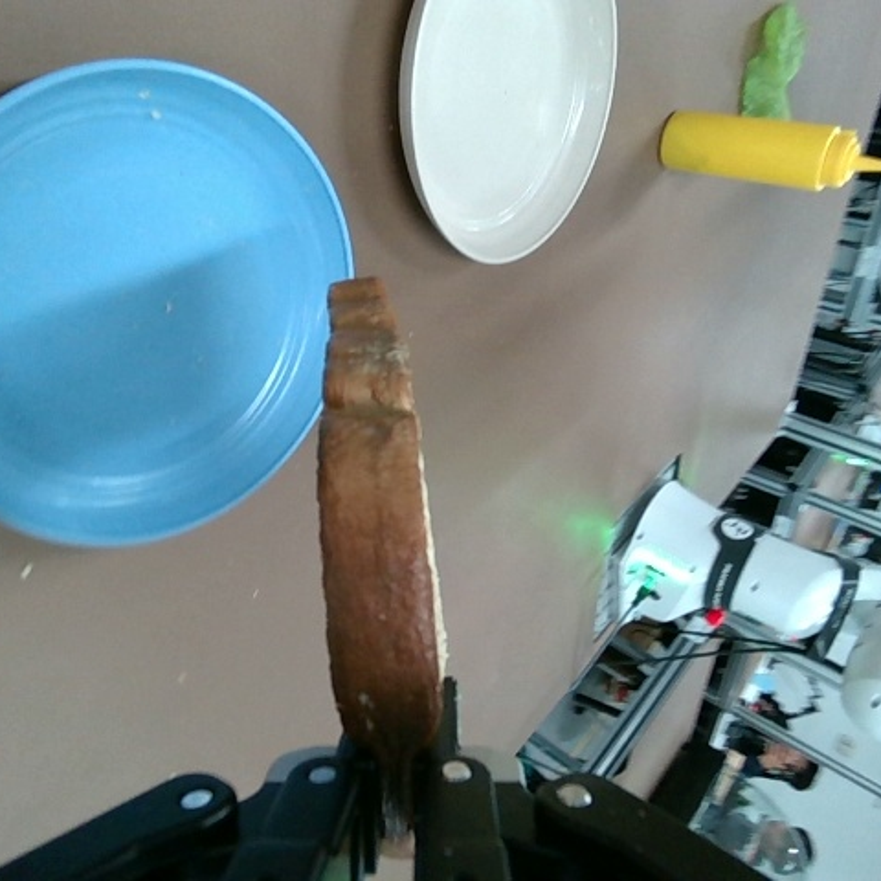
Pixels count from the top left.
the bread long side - 11.3cm
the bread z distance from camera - 12.0cm
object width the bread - 1.9cm
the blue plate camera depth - 28.9cm
